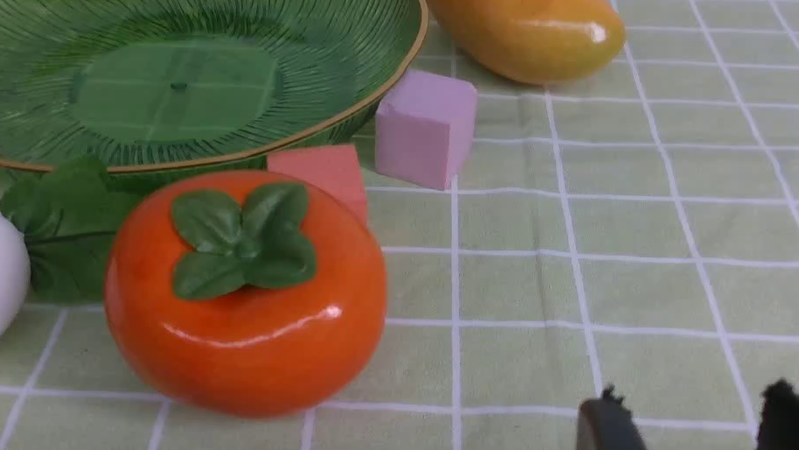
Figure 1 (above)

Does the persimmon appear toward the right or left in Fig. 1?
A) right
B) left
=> B
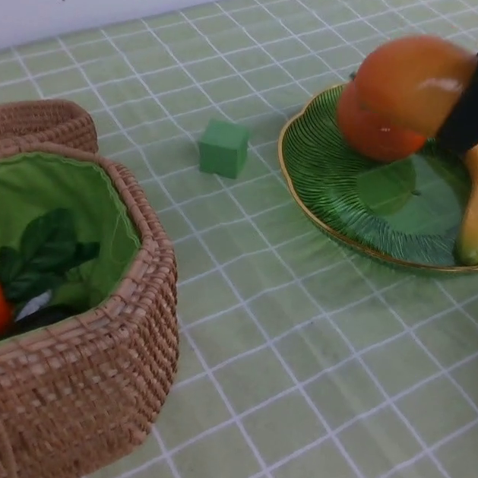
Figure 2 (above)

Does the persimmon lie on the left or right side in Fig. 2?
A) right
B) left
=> A
